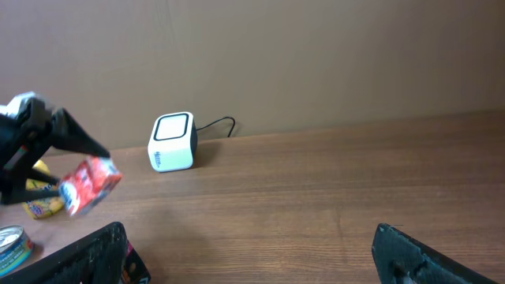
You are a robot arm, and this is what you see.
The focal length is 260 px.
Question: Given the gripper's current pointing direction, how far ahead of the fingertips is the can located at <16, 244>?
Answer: 0.188 metres

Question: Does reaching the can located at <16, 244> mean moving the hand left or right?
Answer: left

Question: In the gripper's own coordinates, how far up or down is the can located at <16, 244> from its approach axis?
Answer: 0.207 metres down

